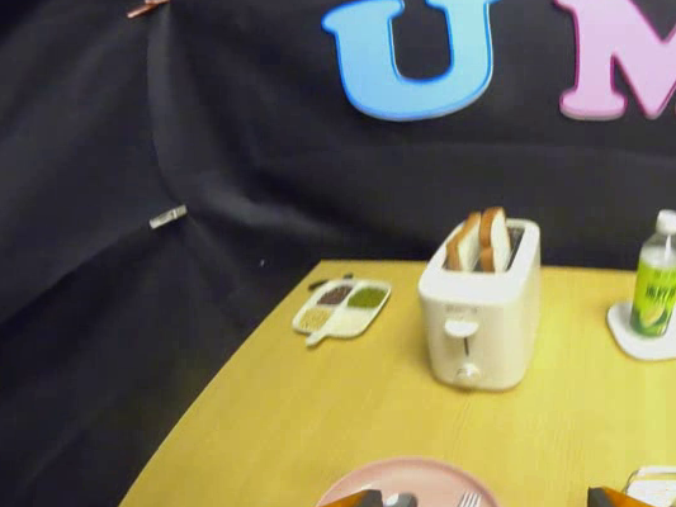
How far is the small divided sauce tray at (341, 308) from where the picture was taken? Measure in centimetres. 76.0 cm
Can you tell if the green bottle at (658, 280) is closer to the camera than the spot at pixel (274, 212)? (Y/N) Y
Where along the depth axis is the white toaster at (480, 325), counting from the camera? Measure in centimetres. 43.6 cm
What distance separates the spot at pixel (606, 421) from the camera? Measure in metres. 0.363 m
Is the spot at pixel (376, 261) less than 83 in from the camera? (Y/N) Y
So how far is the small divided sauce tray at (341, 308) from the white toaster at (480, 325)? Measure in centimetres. 35.8 cm
